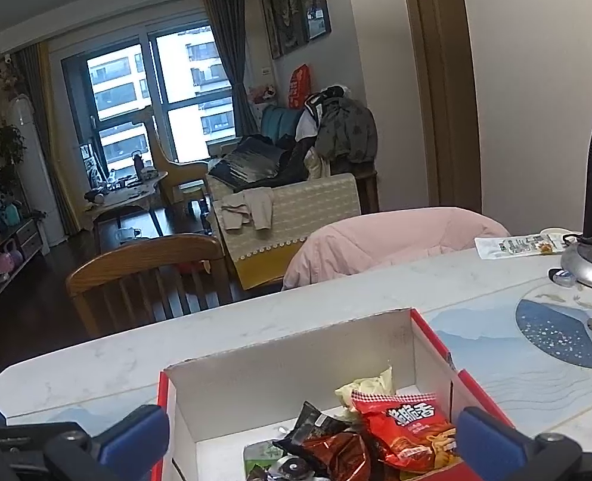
sensor-to-surface at (220,127) distance: 493 cm.
the surface at (328,291) or the surface at (3,273) in front: The surface at (328,291).
depth reading for the surface at (386,207): 235 cm.
distance from the surface at (220,127) to the surface at (358,3): 315 cm.
foreground pick, the surface at (519,239) vs the surface at (483,130): The surface at (519,239).
camera depth of the surface at (358,3): 200 cm.
